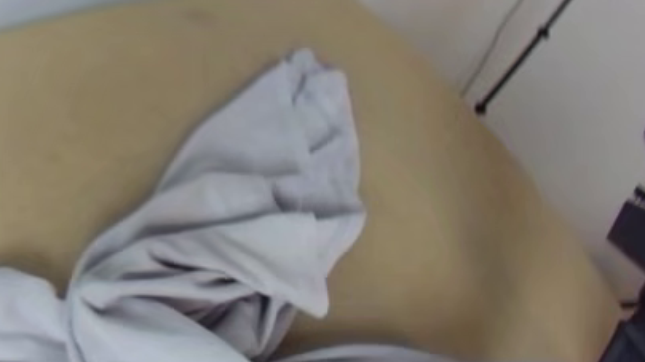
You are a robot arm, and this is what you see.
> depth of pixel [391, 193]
The estimated depth of pixel [391, 193] from the camera is 54.4 centimeters.
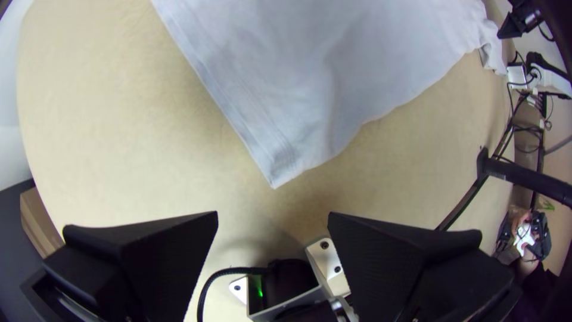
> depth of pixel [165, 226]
The estimated depth of pixel [165, 226] from the camera is 6.4 centimeters.
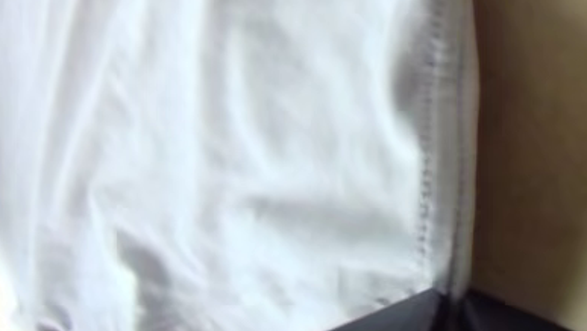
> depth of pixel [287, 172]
The estimated depth of pixel [287, 172] from the camera is 16.0 centimeters.
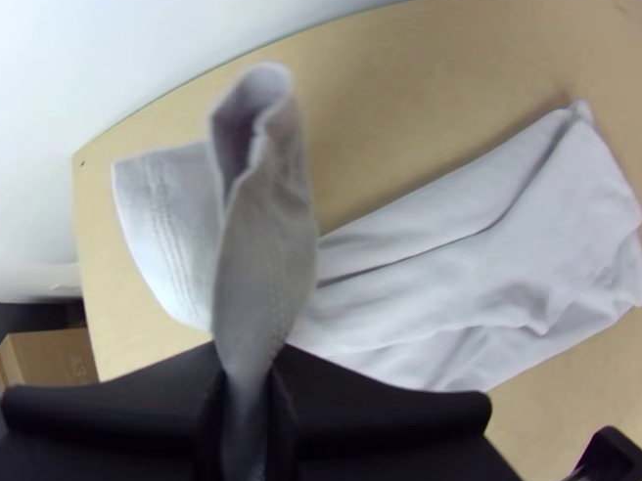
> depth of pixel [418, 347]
The estimated depth of pixel [418, 347] from the camera is 26.1 centimeters.
